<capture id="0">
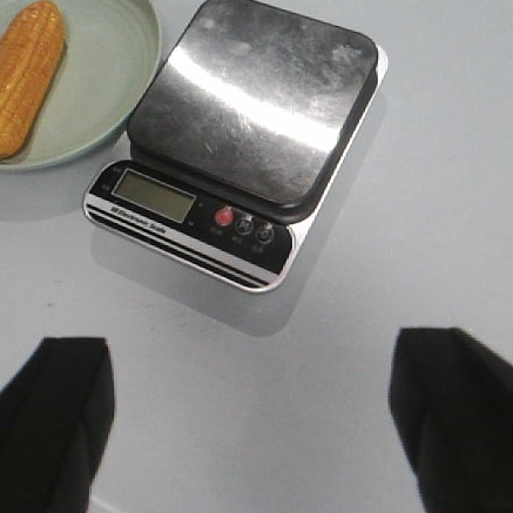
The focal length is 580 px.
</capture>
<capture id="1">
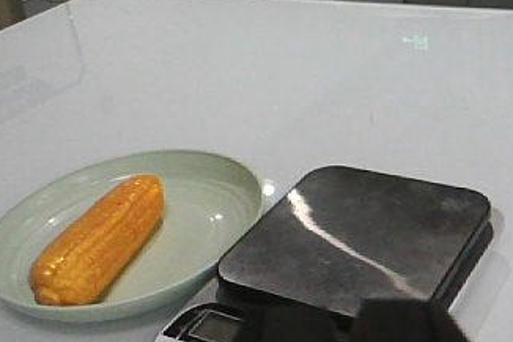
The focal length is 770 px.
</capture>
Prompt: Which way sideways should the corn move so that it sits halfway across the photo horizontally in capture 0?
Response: right

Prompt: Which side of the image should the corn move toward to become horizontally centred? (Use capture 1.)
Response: right

